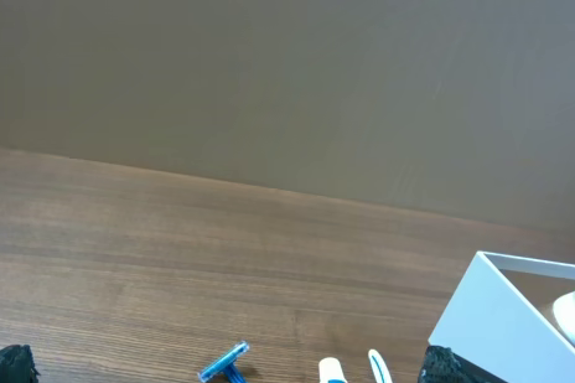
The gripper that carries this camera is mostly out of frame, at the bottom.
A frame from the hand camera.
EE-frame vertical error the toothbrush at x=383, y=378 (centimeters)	down: 17.3
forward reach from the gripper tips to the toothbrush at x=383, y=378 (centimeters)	15.6
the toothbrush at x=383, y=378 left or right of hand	right
